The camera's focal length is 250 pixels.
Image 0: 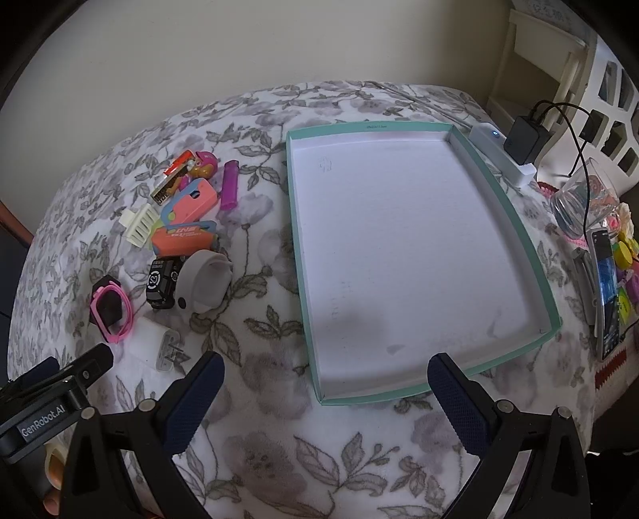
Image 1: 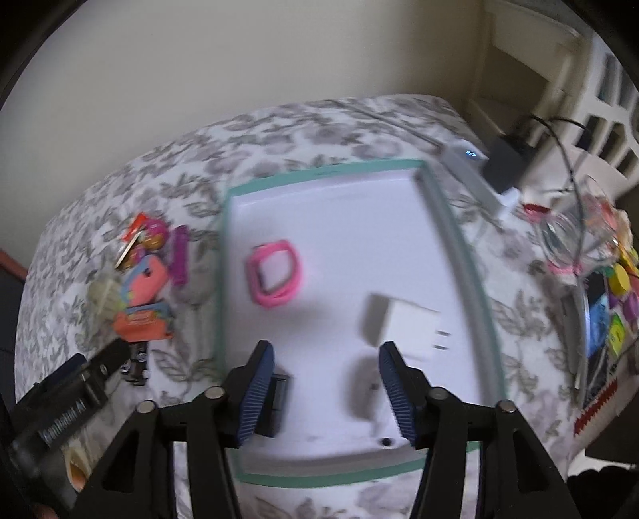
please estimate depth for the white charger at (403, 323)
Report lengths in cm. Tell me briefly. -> Roughly 17.7 cm.
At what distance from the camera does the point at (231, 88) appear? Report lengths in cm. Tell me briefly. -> It's about 32.9 cm away.
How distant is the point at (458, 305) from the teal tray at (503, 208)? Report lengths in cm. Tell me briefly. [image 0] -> I get 13.3 cm.
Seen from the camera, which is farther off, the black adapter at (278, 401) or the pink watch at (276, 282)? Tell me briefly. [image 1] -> The pink watch is the more distant one.
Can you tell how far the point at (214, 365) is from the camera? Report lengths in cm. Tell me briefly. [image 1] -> Around 20.8 cm.
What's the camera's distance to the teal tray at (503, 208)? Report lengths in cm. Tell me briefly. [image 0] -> 21.1 cm.
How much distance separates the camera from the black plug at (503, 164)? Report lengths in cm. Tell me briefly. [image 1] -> It's 18.7 cm away.
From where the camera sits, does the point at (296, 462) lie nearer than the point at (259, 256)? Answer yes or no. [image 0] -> Yes.
